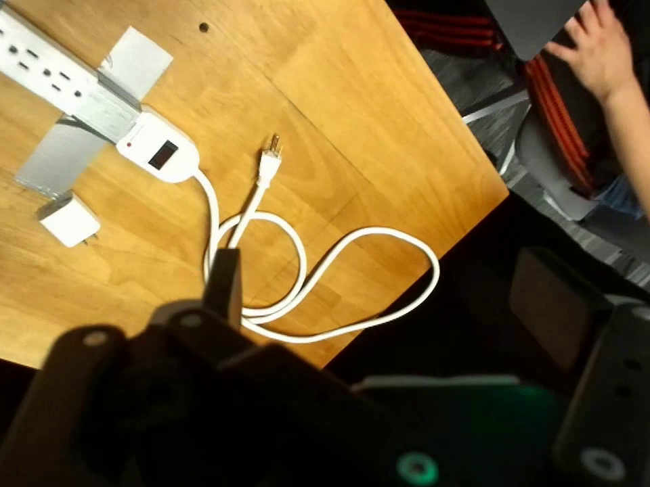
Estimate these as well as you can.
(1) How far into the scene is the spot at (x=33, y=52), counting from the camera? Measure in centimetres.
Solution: Estimated at 41.1 cm.
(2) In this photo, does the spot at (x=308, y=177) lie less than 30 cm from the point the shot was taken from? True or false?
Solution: false
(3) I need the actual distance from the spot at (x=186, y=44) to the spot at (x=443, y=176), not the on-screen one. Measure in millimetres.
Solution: I get 402 mm.
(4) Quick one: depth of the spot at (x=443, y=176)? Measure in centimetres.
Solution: I'd say 72.3 cm.
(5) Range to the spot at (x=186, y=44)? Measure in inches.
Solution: Roughly 18.9 in.
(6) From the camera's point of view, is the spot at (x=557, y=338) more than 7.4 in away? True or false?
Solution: false
